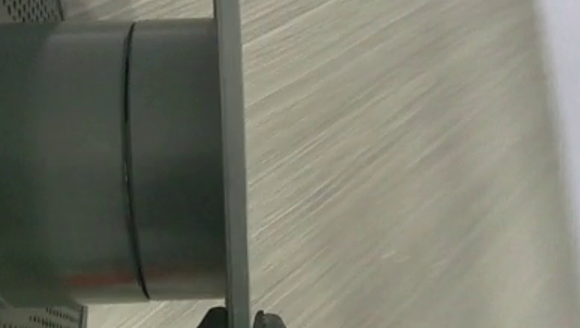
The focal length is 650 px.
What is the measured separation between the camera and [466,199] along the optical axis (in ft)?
1.707

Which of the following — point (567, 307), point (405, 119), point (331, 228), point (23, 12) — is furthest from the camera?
point (567, 307)

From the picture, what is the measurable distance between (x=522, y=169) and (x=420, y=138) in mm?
161

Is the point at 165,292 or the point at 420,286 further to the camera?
the point at 420,286

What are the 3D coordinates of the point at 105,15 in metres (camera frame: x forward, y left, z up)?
(0.298, 0.084, 0.067)

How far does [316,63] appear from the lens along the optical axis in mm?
398

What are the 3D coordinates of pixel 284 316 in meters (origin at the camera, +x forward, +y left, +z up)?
(0.375, 0.004, -0.090)

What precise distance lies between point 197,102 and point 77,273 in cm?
4.9

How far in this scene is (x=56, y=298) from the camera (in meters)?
0.155

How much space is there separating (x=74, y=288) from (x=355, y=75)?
0.300m

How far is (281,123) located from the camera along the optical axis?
1.233 feet

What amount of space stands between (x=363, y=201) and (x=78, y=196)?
30.2 centimetres

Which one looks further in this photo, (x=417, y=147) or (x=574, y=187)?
(x=574, y=187)

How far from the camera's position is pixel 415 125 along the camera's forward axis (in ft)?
1.545

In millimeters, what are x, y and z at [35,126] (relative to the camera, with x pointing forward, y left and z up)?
(142, 57, 8)

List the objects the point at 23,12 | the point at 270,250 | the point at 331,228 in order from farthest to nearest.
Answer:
1. the point at 331,228
2. the point at 270,250
3. the point at 23,12

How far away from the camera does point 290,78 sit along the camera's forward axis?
1.251 ft

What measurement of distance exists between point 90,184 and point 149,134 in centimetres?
1.7

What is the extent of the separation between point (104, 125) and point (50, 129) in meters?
0.012

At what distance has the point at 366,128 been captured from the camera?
16.96 inches

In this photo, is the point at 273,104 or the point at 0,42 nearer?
the point at 0,42

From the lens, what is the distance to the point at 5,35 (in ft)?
0.502

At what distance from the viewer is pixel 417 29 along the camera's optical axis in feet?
1.549
